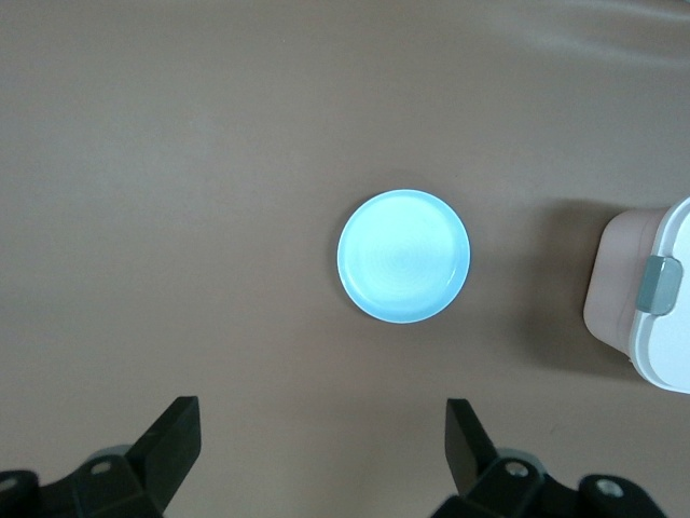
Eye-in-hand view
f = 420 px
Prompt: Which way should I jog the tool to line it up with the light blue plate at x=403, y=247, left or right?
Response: Hmm, right.

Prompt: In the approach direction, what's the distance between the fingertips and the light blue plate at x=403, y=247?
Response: The light blue plate at x=403, y=247 is 17.1 in ahead.

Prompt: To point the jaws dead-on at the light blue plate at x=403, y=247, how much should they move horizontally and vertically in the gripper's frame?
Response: It's 3.4 in right and 1.8 in up in the gripper's frame.

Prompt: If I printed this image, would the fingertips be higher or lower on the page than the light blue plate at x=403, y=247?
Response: In the image, the fingertips appear lower than the light blue plate at x=403, y=247.

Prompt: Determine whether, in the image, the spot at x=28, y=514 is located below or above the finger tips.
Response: In the image, the spot at x=28, y=514 is below the finger tips.

